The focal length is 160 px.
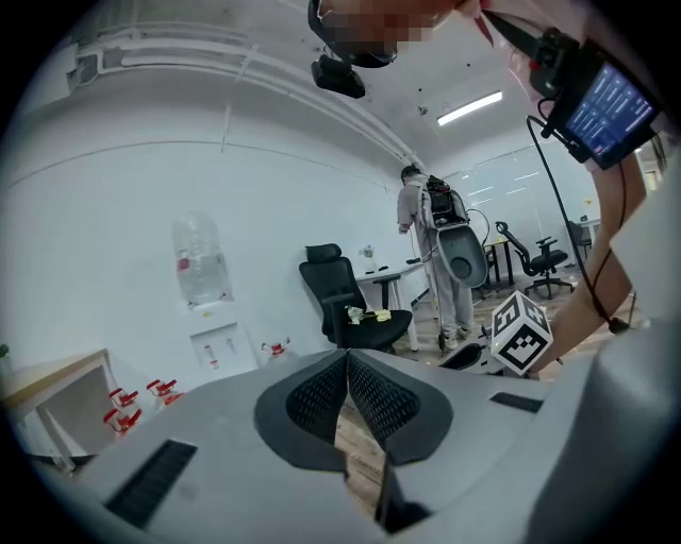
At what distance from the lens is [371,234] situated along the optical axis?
2.177 m

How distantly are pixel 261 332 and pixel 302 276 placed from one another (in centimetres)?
49.5

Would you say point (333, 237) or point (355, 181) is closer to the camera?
point (333, 237)

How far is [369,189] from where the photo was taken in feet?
7.967

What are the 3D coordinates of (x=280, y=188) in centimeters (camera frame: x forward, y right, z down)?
(130.2, -57.3, -75.0)

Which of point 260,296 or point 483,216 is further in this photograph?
point 483,216

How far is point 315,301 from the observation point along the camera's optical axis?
1.358 m

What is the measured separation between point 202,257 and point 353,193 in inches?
76.25

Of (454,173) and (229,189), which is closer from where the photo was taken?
(229,189)

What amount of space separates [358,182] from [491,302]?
2406 millimetres

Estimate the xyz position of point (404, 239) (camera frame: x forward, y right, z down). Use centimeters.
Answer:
(298.0, 117.9, -62.2)

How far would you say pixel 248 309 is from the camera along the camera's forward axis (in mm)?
968

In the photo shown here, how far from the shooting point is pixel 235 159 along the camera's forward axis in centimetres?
103.0

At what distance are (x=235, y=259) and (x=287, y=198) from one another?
73.1 cm

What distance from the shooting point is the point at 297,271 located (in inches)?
50.83

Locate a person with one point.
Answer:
(426, 245)

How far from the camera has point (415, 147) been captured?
316.0 cm

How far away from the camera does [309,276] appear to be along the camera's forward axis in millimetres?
1211
